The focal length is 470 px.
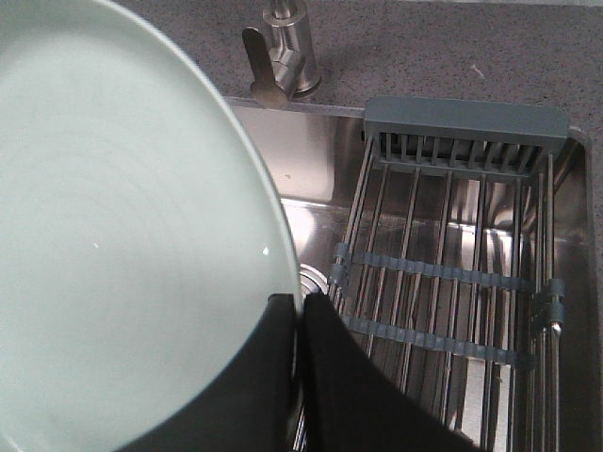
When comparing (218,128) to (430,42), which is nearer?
(218,128)

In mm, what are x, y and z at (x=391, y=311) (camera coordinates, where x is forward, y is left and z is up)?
(469, -85, -97)

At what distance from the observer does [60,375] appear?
186 mm

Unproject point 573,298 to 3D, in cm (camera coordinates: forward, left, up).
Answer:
(38.1, -21.3, -6.7)

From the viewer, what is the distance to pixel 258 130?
57.6 centimetres

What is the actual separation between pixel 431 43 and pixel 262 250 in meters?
0.462

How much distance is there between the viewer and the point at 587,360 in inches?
13.88

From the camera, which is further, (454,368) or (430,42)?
(430,42)

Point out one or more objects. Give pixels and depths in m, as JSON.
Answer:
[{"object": "sink", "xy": [310, 159], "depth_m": 0.601}, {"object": "drying rack", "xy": [453, 282], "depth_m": 0.470}, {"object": "plate", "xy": [122, 234], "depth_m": 0.170}]

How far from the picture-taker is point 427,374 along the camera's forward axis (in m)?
0.442

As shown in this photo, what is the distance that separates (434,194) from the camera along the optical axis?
532 mm

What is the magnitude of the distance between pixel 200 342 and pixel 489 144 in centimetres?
40.5

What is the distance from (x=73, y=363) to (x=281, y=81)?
1.120ft

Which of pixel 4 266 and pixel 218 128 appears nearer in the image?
pixel 218 128

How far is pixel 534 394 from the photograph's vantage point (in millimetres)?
404

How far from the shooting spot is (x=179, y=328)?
16.4cm

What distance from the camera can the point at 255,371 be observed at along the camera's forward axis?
0.081 meters

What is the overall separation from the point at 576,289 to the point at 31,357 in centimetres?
37.9
